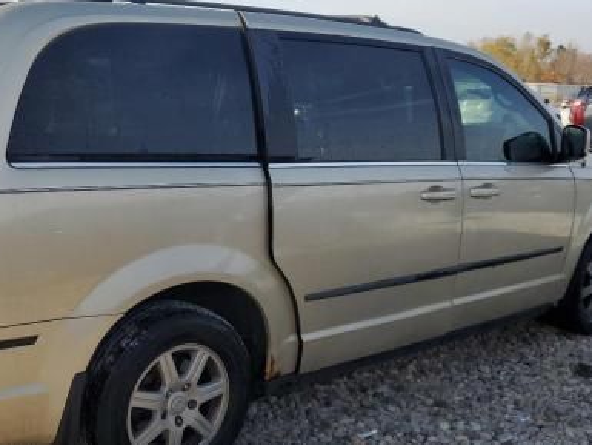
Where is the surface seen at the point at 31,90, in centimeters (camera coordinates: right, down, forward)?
(-85, -43, 243)

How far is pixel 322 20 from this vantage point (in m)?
3.51

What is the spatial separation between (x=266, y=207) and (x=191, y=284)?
1.40ft

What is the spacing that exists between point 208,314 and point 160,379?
31 cm

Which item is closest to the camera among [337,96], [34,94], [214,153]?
[34,94]

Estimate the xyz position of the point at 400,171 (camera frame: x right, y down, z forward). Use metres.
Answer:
(0.47, -0.23, 3.58)

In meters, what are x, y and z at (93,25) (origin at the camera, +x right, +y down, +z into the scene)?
(-0.70, -0.68, 2.63)

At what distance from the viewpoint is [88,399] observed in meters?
2.65

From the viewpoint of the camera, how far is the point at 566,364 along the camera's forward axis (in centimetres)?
459

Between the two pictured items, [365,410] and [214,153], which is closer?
[214,153]

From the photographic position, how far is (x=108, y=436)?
8.78ft

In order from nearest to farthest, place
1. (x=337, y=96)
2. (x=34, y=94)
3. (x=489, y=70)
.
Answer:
(x=34, y=94) < (x=337, y=96) < (x=489, y=70)

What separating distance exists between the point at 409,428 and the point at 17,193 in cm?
222

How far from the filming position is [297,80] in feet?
10.7

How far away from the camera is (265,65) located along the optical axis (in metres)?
3.13

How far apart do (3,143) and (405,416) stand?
238cm

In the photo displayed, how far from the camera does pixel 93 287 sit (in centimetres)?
253

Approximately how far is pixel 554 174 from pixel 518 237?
49 centimetres

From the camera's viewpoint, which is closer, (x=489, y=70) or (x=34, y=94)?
(x=34, y=94)

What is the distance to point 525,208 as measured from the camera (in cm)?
430

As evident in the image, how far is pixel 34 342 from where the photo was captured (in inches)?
94.8

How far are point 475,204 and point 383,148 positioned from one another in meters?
0.68

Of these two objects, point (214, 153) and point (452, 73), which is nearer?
point (214, 153)
